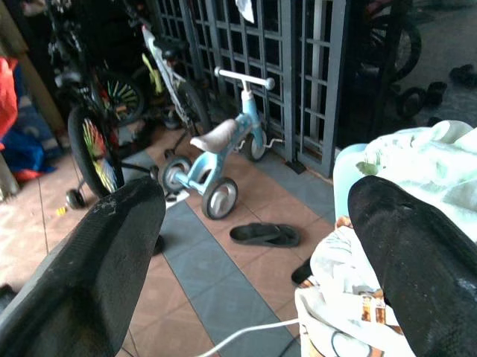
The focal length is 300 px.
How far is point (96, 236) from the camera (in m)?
0.064
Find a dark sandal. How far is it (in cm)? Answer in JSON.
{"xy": [267, 234], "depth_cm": 107.3}
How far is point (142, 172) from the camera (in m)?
1.420
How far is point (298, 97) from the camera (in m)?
1.240
